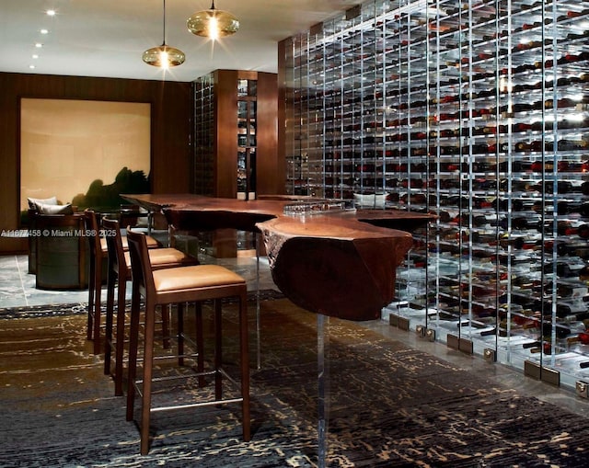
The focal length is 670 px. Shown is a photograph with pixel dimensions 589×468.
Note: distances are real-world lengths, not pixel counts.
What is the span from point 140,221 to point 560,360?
7.65 meters

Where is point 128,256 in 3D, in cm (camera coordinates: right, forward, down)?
(-105, 420, 14)

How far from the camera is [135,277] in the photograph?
317 cm

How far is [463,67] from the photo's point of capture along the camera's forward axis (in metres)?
4.80

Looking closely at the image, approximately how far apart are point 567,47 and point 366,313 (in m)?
2.58

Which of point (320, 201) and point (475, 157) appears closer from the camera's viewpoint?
point (320, 201)

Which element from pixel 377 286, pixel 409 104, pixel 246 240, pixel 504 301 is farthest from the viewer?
pixel 246 240

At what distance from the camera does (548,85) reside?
4043mm

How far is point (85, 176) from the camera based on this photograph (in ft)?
37.0

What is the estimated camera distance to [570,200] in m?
3.94

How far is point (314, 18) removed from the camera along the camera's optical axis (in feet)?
22.3

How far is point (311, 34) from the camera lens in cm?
717

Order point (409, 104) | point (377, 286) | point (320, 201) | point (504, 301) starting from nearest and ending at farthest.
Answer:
point (377, 286)
point (320, 201)
point (504, 301)
point (409, 104)

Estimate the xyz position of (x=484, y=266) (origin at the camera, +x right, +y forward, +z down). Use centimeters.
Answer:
(132, 463, 22)

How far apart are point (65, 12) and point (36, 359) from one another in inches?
150

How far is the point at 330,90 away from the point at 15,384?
417 cm

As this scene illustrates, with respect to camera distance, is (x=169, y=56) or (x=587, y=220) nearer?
(x=587, y=220)

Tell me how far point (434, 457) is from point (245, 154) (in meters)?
7.91

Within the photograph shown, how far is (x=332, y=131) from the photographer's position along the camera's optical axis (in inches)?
264

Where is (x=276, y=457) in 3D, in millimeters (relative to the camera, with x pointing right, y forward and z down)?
(-78, 2893, 969)

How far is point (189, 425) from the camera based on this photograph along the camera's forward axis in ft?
10.7

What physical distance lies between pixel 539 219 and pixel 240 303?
7.06ft

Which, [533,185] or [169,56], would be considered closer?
[533,185]
